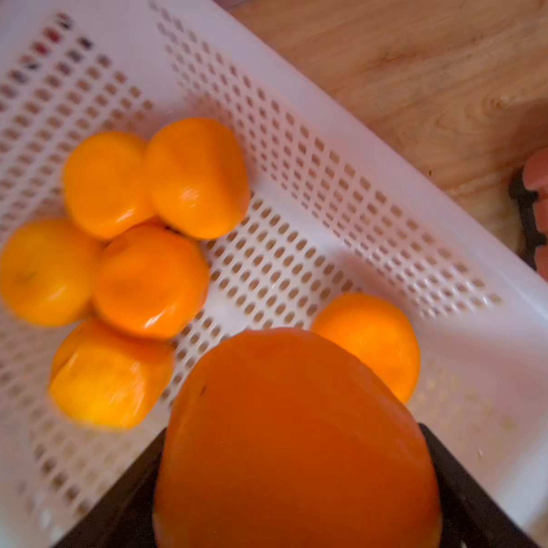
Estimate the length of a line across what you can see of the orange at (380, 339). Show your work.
True span ~ 6.6 cm
Opposite edges: (332, 301), (419, 370)
Apparent span = sqrt((419 - 332)**2 + (370 - 301)**2) = 111 px
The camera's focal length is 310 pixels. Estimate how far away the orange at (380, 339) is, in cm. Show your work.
Depth = focal length * true span / apparent span = 310 * 6.6 / 111 = 18.4 cm
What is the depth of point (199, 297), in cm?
22.1
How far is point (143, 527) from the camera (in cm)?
7.2
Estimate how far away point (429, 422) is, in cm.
19.7
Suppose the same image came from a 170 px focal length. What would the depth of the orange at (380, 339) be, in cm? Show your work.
Depth = focal length * true span / apparent span = 170 * 6.6 / 111 = 10.1 cm
